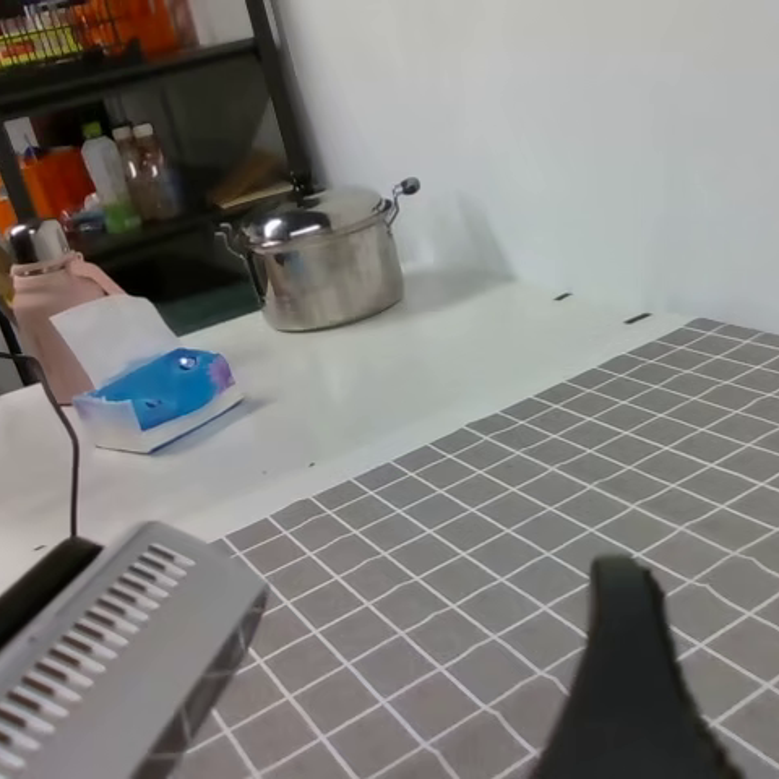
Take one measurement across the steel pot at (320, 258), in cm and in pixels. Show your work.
Actual size ≈ 19.2 cm
Edge pixels: (315, 196), (356, 319)
Apparent size = √((356 − 315)² + (319 − 196)²) = 130 px
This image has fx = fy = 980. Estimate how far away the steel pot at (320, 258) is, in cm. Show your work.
Distance from the camera = focal length × actual size ÷ apparent size = 980 × 19.2 ÷ 130 = 144.7 cm
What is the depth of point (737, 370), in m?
0.926
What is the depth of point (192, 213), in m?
1.944
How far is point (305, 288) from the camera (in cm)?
135.6
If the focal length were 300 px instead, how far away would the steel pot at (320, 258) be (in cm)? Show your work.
Distance from the camera = focal length × actual size ÷ apparent size = 300 × 19.2 ÷ 130 = 44.3 cm
